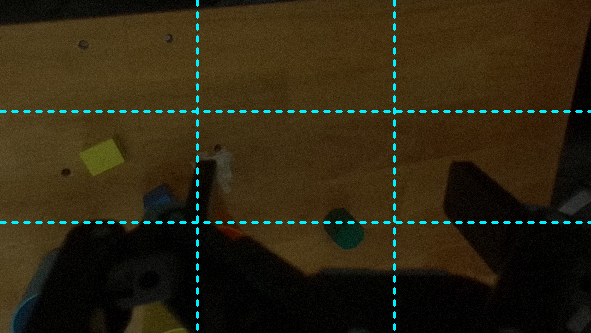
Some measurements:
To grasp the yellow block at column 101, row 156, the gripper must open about 2.9 cm.
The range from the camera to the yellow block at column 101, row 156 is 41.6 cm.
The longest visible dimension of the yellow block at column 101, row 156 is 4.1 cm.
